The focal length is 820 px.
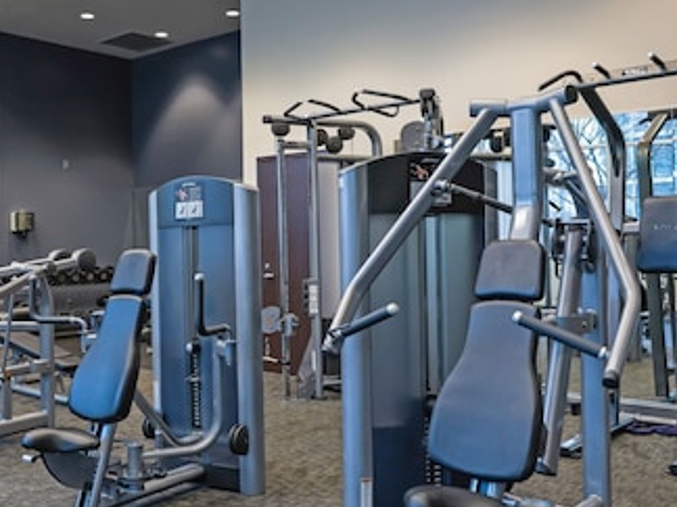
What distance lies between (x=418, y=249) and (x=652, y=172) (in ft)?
10.3

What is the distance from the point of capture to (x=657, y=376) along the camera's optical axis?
5.55 metres

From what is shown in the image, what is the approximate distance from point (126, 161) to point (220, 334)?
868 centimetres

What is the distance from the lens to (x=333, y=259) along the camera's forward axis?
670cm

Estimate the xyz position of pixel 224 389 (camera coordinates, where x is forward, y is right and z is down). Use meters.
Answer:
(3.81, -0.54, 0.64)

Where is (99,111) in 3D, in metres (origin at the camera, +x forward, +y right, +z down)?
(11.61, -3.46, -2.05)

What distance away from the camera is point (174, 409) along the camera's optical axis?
403 cm

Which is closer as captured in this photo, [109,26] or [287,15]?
[287,15]

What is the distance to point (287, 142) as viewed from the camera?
6.09 m

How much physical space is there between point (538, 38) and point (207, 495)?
436 cm

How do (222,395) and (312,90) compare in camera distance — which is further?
(312,90)

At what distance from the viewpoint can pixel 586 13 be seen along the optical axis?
6.16 m

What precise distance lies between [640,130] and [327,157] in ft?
7.21

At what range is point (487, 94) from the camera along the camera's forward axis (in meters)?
6.70

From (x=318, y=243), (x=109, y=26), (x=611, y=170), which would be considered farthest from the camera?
(x=109, y=26)

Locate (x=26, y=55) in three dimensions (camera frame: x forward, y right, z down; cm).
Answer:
(1064, -417, -265)

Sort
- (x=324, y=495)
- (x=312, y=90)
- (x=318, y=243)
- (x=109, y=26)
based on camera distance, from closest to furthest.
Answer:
(x=324, y=495) < (x=318, y=243) < (x=312, y=90) < (x=109, y=26)

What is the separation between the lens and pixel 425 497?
7.39 feet

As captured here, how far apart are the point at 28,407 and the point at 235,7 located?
225 inches

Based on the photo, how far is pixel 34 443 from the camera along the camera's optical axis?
3125 millimetres

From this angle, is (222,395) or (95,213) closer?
(222,395)

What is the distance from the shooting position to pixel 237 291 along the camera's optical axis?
149 inches

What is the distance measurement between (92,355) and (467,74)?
4312mm
